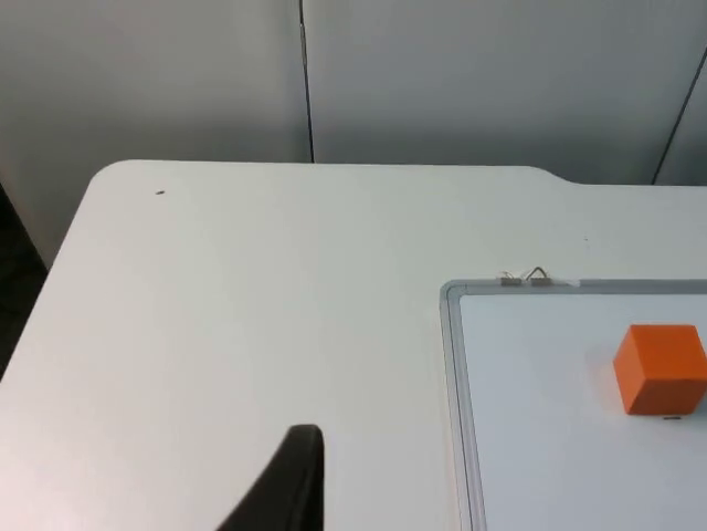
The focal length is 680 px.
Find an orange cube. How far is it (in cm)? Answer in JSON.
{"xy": [658, 362], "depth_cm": 49.5}
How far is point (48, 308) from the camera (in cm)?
61.5
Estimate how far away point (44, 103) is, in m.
0.795
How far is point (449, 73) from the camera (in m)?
0.722
